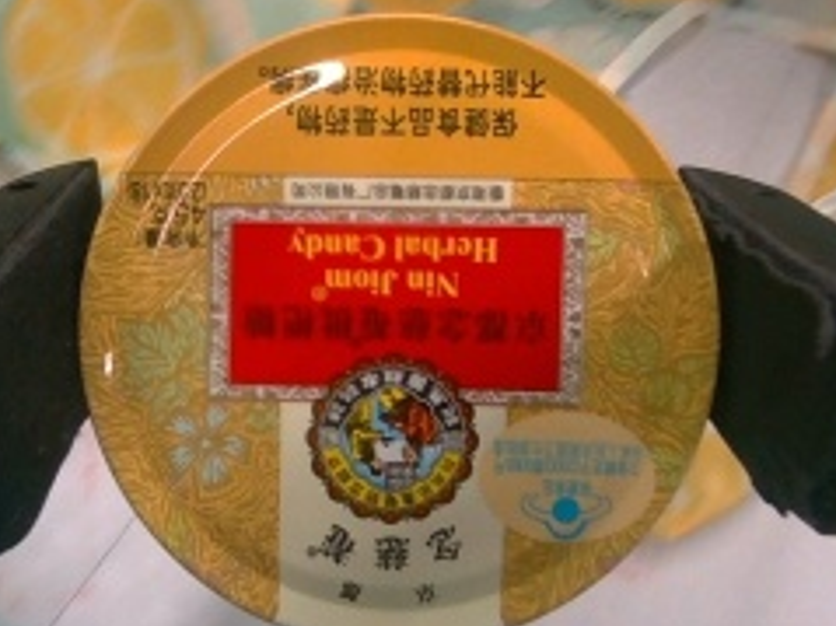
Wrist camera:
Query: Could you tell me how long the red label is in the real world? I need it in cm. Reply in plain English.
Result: In the real world, the longest dimension of the red label is about 3cm.
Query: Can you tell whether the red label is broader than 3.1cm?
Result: No
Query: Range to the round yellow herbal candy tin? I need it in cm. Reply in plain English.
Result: Relative to the camera, the round yellow herbal candy tin sits at a depth of 8cm.
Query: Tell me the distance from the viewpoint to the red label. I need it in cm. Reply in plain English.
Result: In this image, the depth of the red label is roughly 8cm.
